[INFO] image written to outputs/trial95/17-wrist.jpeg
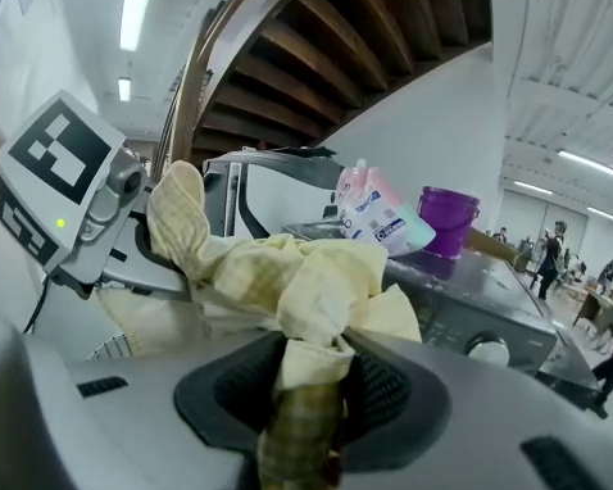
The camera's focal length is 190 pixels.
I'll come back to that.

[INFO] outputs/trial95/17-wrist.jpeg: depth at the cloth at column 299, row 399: 9 centimetres
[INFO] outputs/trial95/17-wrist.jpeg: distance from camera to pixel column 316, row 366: 9 centimetres
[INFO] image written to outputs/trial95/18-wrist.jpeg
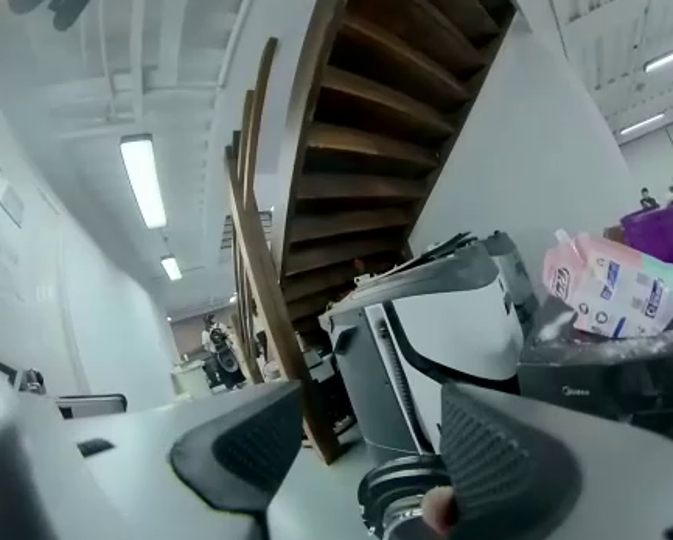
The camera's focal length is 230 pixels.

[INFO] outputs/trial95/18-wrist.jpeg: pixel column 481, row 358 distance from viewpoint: 54 centimetres
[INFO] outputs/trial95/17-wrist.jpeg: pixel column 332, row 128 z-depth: 178 centimetres
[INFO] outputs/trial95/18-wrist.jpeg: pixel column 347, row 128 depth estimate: 115 centimetres
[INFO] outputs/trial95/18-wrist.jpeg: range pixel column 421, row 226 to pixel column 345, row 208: 76 centimetres
